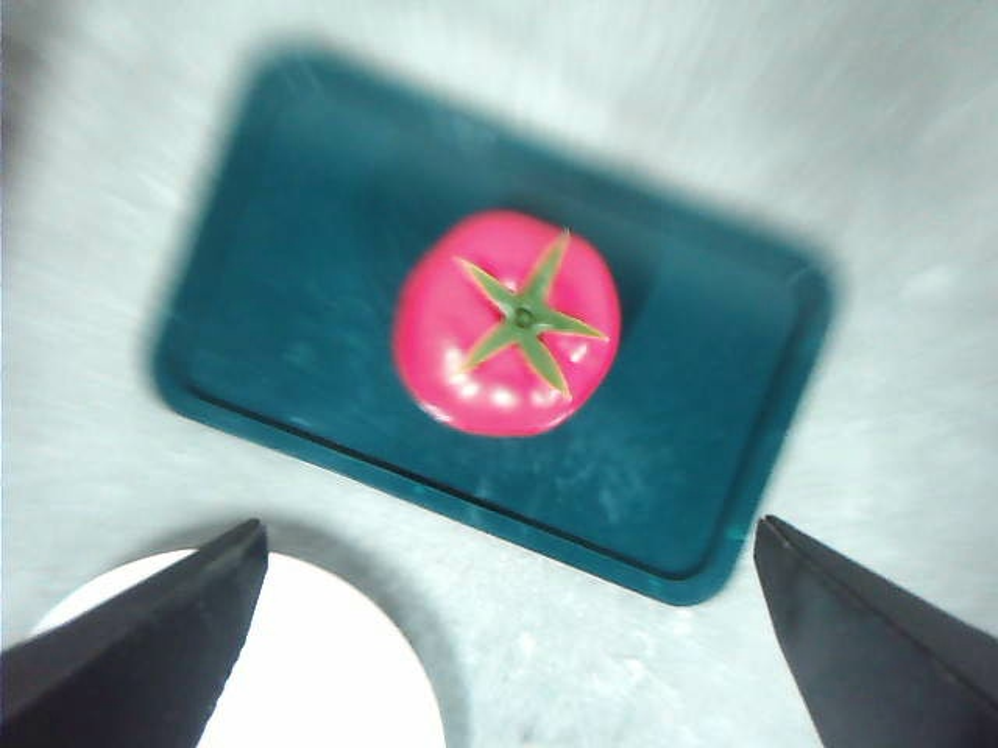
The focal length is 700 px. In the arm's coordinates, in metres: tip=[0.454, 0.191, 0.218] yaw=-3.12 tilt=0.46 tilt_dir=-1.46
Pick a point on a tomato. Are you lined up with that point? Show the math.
Tomato: pixel (507, 315)
Going straight down, the gripper lands at: (527, 476)
Gap right in the image ≈ -0.007 m
Gap up in the image ≈ 0.057 m
Image right, in the arm's axes = (cos(yaw), sin(yaw)) = (cos(-3.12), sin(-3.12)) = (-1.000, -0.022)
Image up, in the arm's axes = (-sin(yaw), cos(yaw)) = (0.022, -1.000)
Move = gap right · image right + gap up · image up = -0.007 · (-1.000, -0.022) + 0.057 · (0.022, -1.000) = (0.008, -0.057) m
Goal = tip + move = (0.454, 0.191) + (0.008, -0.057) = (0.462, 0.134) m
Distance to move = √(0.008² + (-0.057)²) = 0.058 m
Lined up (within 0.02 m)? 0.058 ≥ 0.02, so no
